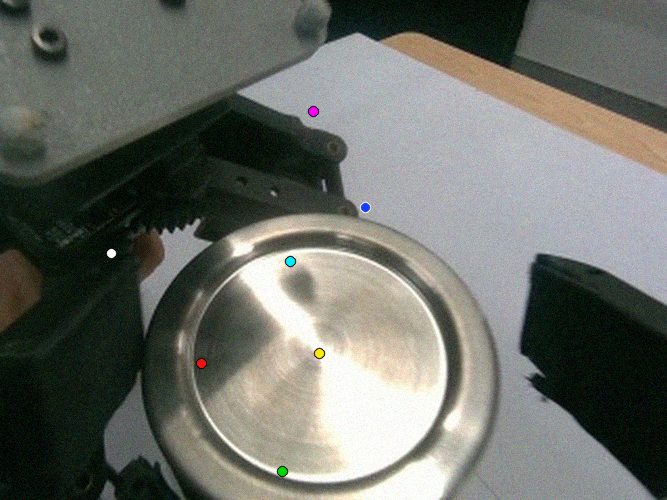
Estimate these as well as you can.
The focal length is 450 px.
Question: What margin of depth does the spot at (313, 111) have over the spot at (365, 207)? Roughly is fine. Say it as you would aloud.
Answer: Ninety-seven millimetres

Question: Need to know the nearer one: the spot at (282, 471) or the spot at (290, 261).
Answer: The spot at (282, 471)

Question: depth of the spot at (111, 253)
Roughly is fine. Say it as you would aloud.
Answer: Ninety-two millimetres

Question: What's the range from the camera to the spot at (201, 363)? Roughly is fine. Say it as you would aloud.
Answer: Ninety-four millimetres

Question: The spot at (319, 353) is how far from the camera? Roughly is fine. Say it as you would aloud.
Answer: Ninety-seven millimetres

